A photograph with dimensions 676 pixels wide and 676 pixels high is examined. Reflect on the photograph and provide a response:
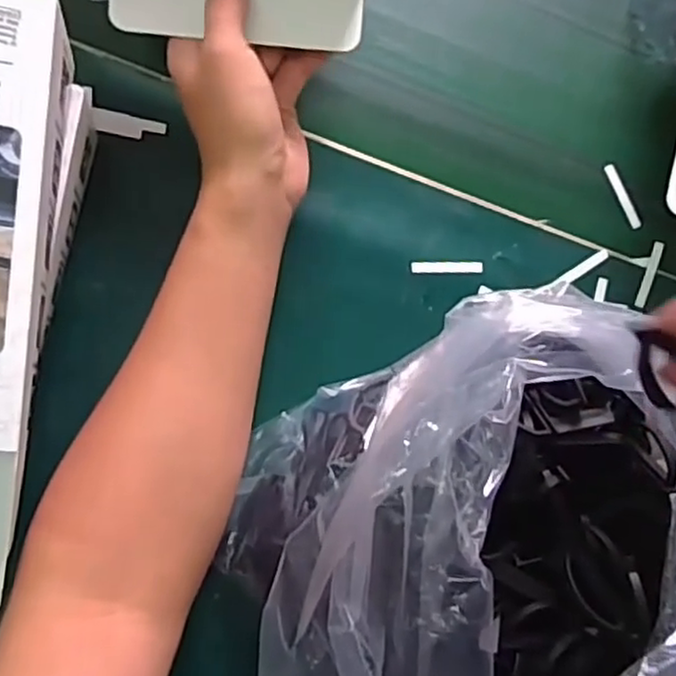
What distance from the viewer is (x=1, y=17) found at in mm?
269

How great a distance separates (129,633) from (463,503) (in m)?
0.162

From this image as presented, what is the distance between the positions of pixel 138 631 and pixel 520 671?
0.624ft

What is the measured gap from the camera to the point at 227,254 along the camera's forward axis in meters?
0.354

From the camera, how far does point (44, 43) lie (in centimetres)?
27.4

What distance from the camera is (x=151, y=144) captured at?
42.2 centimetres

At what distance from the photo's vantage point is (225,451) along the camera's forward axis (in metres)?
0.361

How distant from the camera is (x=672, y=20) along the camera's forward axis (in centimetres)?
46.4

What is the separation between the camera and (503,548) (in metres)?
0.360

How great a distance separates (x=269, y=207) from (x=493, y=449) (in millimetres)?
167

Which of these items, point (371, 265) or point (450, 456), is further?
point (371, 265)

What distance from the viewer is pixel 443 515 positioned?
31.6cm

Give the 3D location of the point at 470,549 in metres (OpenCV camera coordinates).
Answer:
(0.061, 0.096, 0.309)

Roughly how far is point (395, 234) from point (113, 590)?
249 millimetres

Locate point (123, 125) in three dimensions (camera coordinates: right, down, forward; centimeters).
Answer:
(-12.1, -12.1, 41.1)

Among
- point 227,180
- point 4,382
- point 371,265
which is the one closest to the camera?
point 4,382

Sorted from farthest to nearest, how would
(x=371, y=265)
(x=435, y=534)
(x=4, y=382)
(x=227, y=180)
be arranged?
(x=371, y=265) → (x=227, y=180) → (x=435, y=534) → (x=4, y=382)

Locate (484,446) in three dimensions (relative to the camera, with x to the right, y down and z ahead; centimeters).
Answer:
(6.9, 5.1, 31.8)

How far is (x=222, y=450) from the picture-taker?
358 millimetres

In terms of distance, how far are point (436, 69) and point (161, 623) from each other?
14.60 inches

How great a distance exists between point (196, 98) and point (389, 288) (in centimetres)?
15.3

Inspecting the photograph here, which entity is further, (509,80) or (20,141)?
(509,80)

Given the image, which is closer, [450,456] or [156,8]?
[450,456]
